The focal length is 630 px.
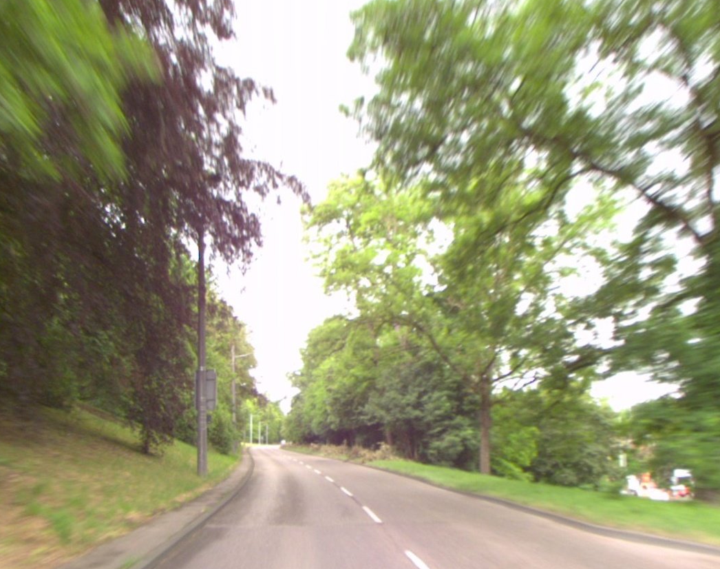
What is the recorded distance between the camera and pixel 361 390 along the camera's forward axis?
157 ft

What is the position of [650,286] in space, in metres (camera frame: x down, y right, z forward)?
(0.19, 6.54, 15.06)

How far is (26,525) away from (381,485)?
1433 cm

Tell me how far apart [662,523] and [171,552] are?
7.66 meters

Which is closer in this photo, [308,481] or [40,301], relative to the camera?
[40,301]

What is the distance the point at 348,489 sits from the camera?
775 inches

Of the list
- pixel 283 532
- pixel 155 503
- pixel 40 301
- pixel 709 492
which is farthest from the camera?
pixel 40 301

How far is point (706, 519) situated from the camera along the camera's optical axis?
9.67 meters

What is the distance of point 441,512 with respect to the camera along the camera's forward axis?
13.2m

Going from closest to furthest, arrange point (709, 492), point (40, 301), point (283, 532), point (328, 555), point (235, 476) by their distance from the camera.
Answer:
1. point (328, 555)
2. point (283, 532)
3. point (709, 492)
4. point (40, 301)
5. point (235, 476)

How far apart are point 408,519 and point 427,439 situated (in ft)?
86.6

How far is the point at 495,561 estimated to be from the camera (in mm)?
7898

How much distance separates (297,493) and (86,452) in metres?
6.43

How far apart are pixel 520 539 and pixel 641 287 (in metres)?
7.77

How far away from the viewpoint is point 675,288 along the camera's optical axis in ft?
50.7

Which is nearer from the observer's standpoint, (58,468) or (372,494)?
(58,468)

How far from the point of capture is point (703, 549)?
8084 millimetres

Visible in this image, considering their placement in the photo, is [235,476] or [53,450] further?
[235,476]

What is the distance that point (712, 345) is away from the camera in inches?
500

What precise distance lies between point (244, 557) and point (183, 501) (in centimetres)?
729

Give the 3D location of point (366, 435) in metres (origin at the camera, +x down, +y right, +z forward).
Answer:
(13.08, 0.48, 53.32)

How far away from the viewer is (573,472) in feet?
159

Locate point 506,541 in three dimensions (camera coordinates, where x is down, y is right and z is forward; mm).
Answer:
(4049, 2338, 9452)
